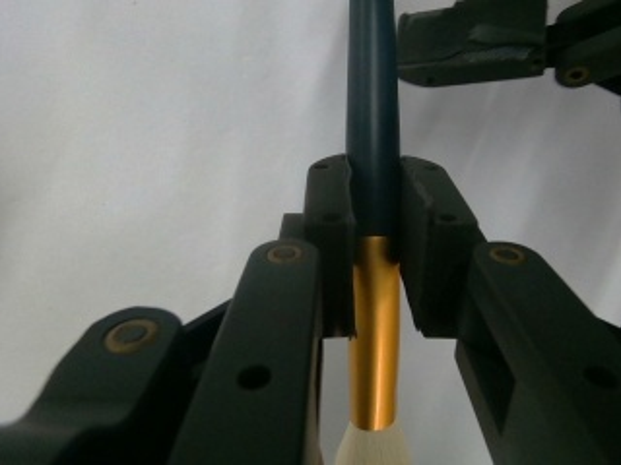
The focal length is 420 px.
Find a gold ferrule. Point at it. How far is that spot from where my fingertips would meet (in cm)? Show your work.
Where the fingertips would meet: at (367, 214), depth ≈ 10.8 cm
Gold ferrule: at (373, 343), depth ≈ 11.0 cm
Ahead = object depth - fingertip depth = 11.0 - 10.8 = 0.2 cm
Right of the fingertips ≈ 0.2 cm
Down from the fingertips ≈ 3.4 cm
Distance = √(ahead² + right² + down²) = √(0.2² + 0.2² + 3.4²) = 3.4 cm
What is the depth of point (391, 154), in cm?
11.3
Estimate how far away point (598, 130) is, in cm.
18.4
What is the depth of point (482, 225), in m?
0.179
